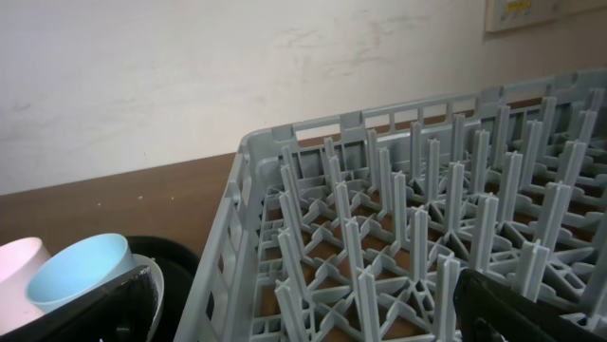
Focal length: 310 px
Input: A puck slides from the small pink cup @ (24, 253) horizontally toward the right border of the image. Will it go over the image's central vertical line?
Output: yes
Input: As seen from the camera, a string stretched from the gripper to the blue cup @ (98, 257) would run in which direction, left or right?
Output: left
